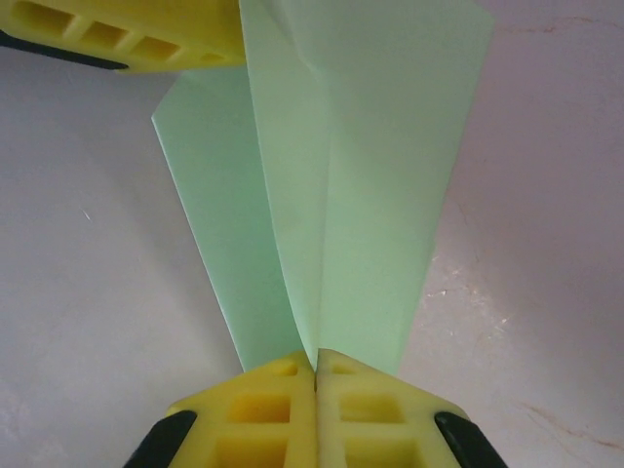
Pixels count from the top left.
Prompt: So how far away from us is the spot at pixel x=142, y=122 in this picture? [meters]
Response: Maybe 0.123 meters.

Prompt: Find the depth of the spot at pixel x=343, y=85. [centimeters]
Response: Estimated at 13.6 centimeters.

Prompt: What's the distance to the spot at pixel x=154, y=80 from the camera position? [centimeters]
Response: Approximately 12.8 centimeters.

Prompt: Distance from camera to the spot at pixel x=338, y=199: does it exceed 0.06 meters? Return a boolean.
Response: True

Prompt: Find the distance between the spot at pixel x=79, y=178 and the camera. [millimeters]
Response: Looks like 114 millimeters.

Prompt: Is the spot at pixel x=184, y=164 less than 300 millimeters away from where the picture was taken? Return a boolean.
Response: True

